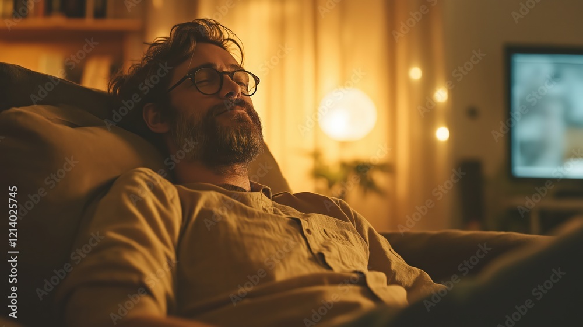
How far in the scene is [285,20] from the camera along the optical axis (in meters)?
3.29

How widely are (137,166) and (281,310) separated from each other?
479mm

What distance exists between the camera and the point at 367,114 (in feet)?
9.86

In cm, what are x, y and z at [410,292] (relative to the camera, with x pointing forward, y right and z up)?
(106, 27, -30)

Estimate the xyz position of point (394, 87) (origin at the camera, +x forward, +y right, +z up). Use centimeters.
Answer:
(332, 75, 55)

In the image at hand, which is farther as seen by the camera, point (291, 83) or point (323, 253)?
point (291, 83)

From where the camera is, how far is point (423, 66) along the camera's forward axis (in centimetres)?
331

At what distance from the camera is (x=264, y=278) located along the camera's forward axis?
2.72 feet

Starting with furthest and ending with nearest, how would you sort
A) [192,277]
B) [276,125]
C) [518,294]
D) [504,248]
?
[276,125]
[504,248]
[192,277]
[518,294]

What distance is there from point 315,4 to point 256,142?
2.36 metres

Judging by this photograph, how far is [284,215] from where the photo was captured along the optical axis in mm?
1062

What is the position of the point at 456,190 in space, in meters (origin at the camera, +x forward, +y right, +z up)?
(3.36, 1.21, -0.20)

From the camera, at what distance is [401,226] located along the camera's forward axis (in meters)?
3.22

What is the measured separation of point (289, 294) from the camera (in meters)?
0.78

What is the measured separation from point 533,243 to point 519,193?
2.48 meters

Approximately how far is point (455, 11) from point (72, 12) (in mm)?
2730

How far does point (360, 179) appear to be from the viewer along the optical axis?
10.0 feet

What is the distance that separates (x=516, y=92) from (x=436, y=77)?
63 centimetres

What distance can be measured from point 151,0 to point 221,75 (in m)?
2.07

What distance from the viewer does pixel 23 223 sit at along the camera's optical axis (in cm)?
79

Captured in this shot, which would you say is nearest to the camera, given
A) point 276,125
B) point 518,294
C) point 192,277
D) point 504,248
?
point 518,294

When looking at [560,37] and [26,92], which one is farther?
[560,37]

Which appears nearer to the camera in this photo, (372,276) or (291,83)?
(372,276)
